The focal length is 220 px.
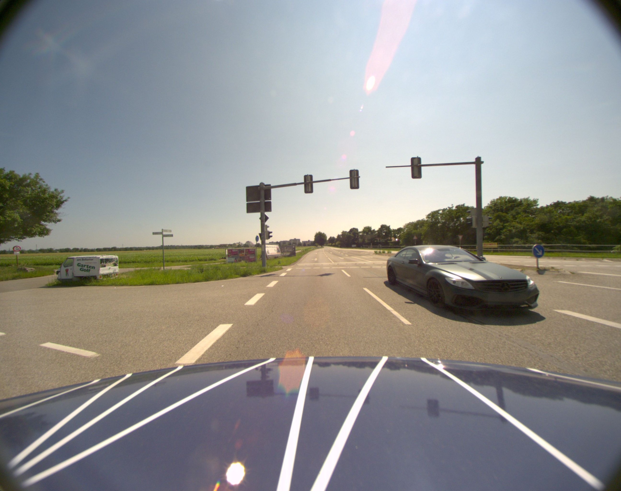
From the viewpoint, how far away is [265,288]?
9.01 meters

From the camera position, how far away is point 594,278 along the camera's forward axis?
8.41 metres

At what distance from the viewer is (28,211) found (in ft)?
75.2

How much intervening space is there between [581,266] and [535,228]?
58.6 meters

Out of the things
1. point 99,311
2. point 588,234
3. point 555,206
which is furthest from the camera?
point 555,206

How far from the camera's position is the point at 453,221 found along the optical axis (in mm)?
75266

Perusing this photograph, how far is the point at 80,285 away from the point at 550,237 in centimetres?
7547

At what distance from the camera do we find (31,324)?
214 inches

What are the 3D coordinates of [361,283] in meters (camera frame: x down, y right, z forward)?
(1.50, 2.10, 9.27)

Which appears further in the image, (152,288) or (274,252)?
(274,252)

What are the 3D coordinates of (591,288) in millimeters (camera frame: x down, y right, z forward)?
(1277, 8845, 6891)

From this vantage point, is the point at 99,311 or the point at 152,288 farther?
the point at 152,288

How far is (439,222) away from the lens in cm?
7556

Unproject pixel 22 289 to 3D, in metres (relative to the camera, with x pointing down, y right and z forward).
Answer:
(2.14, -14.89, 11.23)

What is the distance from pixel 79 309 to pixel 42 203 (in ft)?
97.0

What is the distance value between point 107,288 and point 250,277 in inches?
264

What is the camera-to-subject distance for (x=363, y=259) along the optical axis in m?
23.0

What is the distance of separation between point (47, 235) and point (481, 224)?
4267 cm

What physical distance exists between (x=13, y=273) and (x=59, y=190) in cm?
1358

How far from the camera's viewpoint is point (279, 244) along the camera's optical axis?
107ft

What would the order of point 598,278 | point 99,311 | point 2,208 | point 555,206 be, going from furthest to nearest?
point 555,206 > point 2,208 > point 598,278 > point 99,311

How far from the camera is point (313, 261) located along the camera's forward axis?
24339 millimetres

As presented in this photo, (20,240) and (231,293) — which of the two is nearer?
(231,293)
